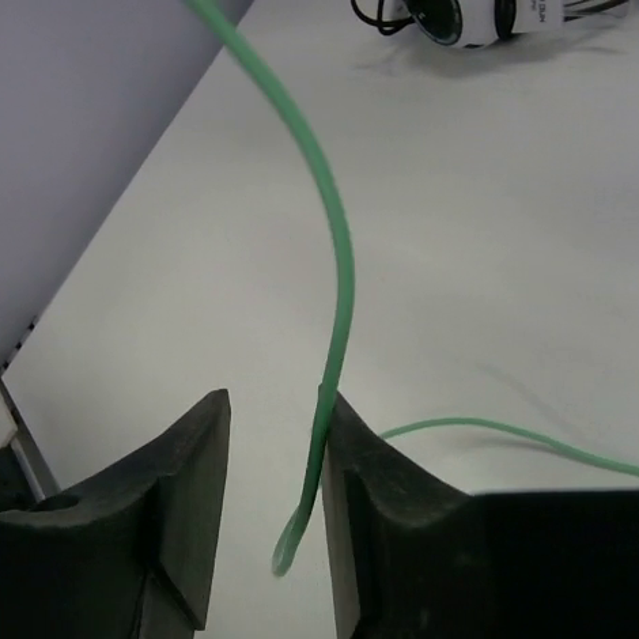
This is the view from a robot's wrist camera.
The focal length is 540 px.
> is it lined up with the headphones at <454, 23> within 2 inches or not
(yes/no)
No
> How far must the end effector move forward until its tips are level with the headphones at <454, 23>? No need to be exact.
31 centimetres
